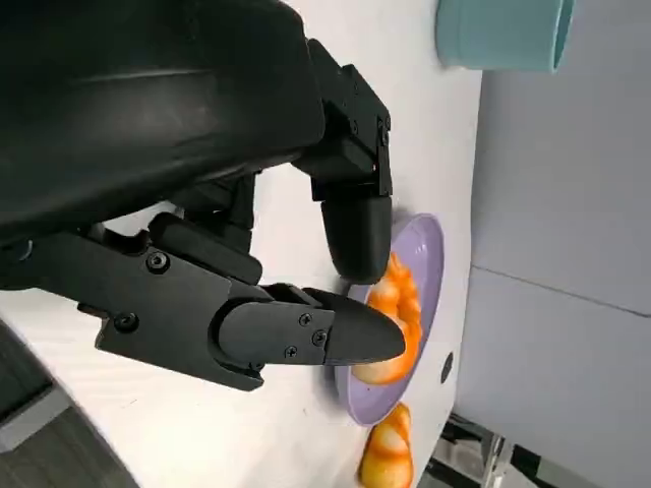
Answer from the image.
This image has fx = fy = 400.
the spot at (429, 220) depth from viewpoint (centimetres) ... 35.6
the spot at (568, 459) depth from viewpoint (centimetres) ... 68.1
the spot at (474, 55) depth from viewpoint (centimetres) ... 31.8
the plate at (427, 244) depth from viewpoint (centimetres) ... 39.4
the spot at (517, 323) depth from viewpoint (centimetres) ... 61.5
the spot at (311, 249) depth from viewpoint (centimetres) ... 26.0
